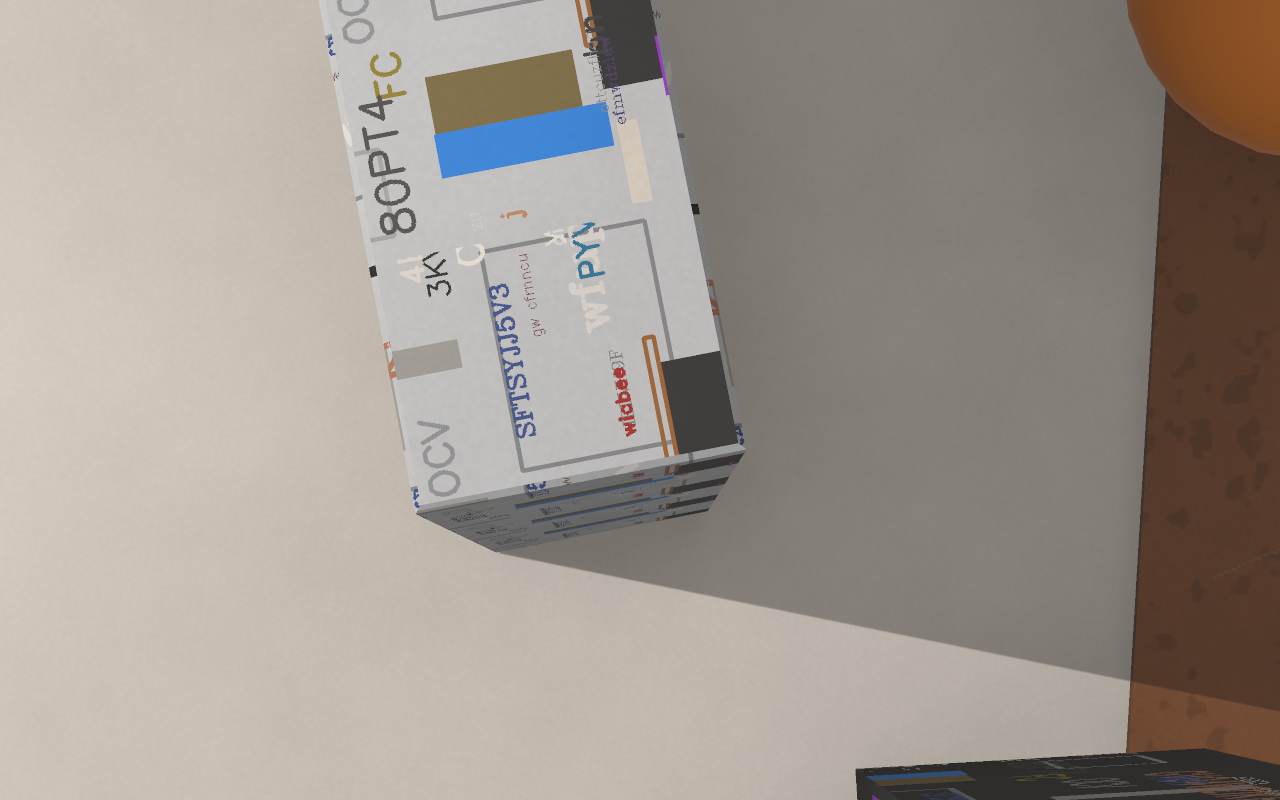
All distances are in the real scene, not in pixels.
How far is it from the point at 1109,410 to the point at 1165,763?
0.070 meters

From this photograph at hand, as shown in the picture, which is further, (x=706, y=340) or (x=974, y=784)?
(x=974, y=784)

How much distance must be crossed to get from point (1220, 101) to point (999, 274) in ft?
0.178

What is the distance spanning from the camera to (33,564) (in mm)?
475

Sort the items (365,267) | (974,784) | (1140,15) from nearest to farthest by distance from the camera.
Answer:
(974,784) → (1140,15) → (365,267)

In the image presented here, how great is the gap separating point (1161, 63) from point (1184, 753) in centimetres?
11.2

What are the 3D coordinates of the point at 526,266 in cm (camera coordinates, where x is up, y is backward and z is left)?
(1.5, -30.4, 1.2)

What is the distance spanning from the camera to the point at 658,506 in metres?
0.413

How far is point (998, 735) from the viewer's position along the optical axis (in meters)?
0.473

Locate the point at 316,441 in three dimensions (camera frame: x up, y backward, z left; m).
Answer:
(-0.007, -0.477, 0.055)

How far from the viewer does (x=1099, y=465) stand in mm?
476

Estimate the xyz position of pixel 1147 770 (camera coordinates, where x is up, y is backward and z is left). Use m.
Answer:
(-0.056, -0.420, -0.076)

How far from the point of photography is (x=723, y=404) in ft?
0.994

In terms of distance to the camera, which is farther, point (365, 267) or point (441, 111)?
point (365, 267)

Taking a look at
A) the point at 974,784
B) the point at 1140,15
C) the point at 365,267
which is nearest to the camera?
the point at 974,784

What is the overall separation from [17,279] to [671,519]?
119 millimetres

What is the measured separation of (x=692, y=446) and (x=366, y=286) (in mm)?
185

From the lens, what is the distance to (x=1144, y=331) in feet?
1.569

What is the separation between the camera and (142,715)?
0.473m

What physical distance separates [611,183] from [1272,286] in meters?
0.204

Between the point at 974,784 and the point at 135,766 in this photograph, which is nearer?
the point at 974,784

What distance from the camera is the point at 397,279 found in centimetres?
30.4

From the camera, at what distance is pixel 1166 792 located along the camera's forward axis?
372 mm
